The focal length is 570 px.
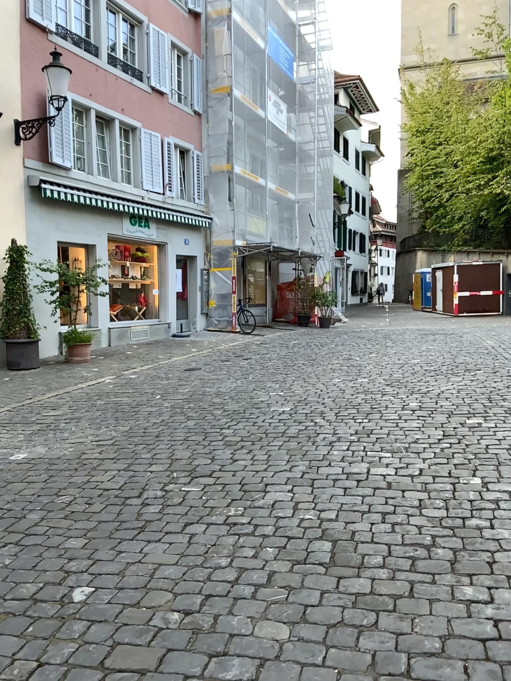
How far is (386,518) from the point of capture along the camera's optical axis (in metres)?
3.13

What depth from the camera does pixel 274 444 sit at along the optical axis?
4703 mm

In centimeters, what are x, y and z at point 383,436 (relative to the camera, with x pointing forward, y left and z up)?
(470, -105, -81)

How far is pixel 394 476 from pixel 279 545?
1.18 m

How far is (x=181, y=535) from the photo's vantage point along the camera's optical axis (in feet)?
10.2

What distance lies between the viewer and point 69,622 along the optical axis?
7.81 ft

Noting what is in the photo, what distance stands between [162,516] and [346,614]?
4.75ft

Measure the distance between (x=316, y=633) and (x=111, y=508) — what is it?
1.82m

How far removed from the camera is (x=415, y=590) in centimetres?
241

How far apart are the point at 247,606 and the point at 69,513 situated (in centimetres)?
163

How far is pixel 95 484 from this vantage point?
4.06m

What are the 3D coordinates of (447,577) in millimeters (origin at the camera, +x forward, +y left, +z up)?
(2498, -840, -1053)

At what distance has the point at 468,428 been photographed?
4.73 metres

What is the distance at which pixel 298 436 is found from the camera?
192 inches

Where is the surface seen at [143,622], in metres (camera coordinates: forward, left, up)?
(2.33, 0.46, -1.17)

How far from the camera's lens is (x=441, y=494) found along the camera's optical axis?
3.40 meters
